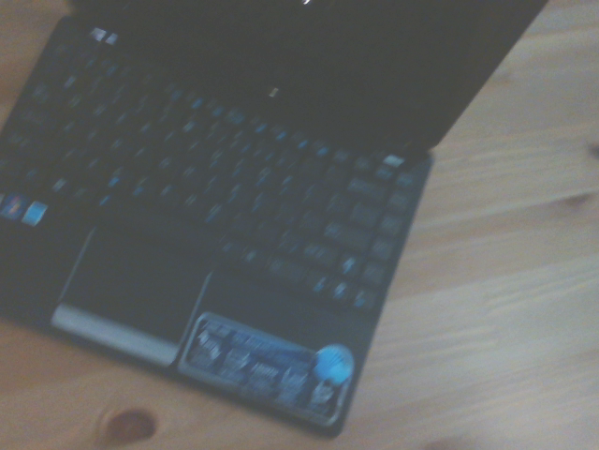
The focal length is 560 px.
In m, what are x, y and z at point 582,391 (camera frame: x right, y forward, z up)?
(0.200, 0.400, -0.112)

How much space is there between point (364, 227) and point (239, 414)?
0.154 meters

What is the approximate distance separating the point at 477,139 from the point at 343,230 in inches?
5.41

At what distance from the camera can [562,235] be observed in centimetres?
43.1

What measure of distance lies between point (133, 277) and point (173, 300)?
3.1 cm

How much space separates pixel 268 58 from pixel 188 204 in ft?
0.456

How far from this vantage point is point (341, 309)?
0.389m

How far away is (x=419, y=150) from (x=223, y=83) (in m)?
0.156

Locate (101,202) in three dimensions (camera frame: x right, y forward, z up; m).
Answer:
(-0.135, 0.393, 0.021)

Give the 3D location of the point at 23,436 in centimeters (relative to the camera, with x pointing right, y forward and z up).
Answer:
(-17.1, 35.7, -12.8)

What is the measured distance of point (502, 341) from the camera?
40.4cm

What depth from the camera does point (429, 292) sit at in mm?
410

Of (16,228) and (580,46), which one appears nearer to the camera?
(16,228)

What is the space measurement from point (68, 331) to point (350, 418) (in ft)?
0.635

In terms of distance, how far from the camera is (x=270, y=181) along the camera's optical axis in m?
0.408

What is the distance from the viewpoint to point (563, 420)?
1.290 feet

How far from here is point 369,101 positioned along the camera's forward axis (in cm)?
42.9

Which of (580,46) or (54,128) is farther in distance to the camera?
(580,46)

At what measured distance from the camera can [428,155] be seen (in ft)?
1.406

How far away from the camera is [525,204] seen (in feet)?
1.428
